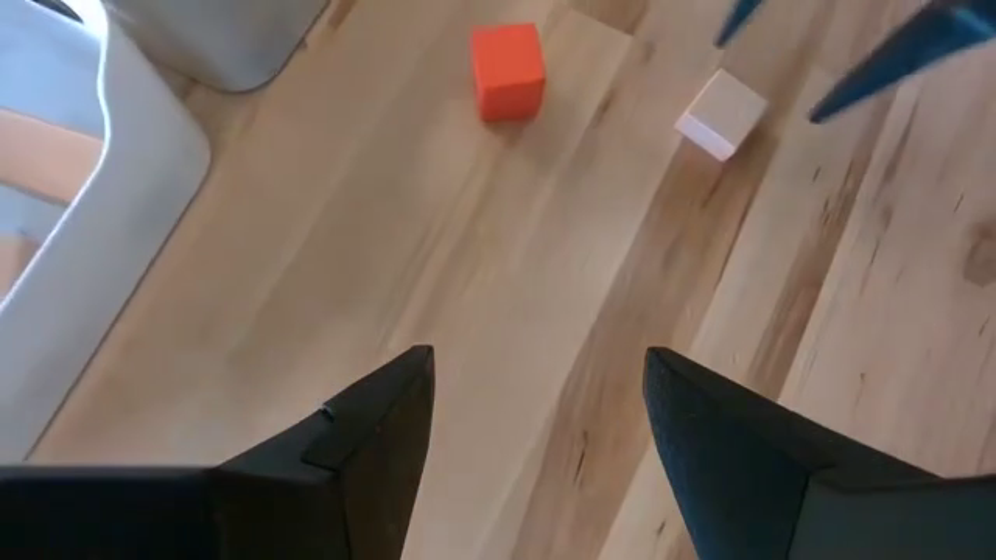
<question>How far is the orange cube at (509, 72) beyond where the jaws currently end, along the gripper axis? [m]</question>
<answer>0.141</answer>
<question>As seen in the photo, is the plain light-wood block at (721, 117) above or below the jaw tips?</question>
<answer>above</answer>
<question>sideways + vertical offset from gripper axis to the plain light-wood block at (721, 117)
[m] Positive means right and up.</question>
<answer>+0.093, +0.049</answer>
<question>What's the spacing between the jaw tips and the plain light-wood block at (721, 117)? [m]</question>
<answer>0.185</answer>
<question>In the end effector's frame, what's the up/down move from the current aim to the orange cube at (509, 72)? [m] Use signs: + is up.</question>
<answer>+0.068</answer>
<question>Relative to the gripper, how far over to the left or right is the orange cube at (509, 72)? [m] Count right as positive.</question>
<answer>-0.007</answer>
